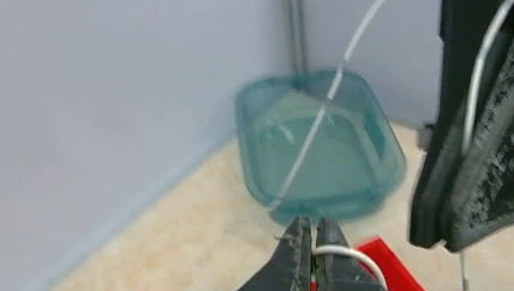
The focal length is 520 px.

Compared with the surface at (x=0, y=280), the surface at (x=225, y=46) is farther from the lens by 215 mm.
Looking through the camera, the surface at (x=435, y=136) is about 129 mm away.
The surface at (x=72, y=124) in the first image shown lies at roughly 760 mm from the camera.
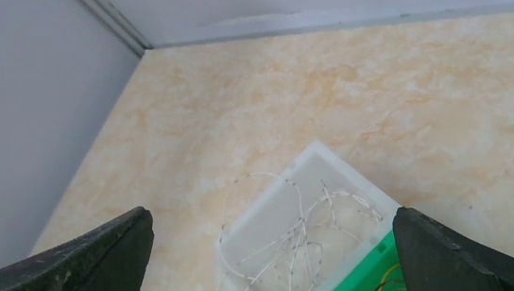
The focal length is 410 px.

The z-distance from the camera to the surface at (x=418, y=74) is 467 mm.
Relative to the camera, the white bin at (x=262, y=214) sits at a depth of 391 mm.
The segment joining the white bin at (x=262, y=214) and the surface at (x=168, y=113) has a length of 348 mm.
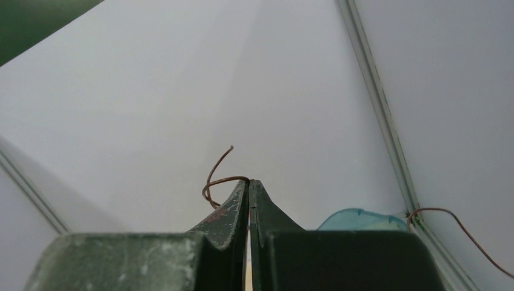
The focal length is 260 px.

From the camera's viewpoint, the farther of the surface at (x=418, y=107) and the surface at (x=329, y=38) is the surface at (x=329, y=38).
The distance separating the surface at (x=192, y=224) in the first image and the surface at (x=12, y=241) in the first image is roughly 253 mm.
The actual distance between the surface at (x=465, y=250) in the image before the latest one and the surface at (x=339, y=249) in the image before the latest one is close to 318 mm.
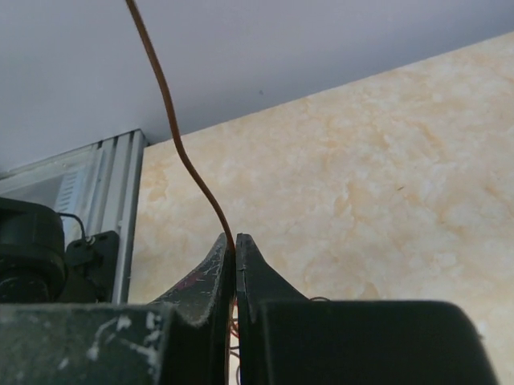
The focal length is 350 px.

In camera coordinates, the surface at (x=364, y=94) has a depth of 487 mm.
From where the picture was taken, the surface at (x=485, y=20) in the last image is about 526 mm away.
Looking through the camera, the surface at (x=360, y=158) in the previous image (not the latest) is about 801 mm away.
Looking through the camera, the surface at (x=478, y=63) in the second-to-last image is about 387 mm away.
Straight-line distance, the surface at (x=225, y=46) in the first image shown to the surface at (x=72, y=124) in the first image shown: 322 mm.
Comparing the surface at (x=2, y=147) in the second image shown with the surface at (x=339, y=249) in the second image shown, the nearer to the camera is the surface at (x=339, y=249) in the second image shown.
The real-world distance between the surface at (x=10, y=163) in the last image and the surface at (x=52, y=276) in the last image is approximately 419 mm.
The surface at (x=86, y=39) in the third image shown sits 768 mm from the camera.
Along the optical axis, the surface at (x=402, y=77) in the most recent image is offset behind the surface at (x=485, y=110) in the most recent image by 78 mm.
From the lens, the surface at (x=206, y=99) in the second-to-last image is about 789 mm away.
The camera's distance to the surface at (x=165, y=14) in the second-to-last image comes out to 720 mm.
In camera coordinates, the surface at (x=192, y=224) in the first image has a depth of 842 mm.
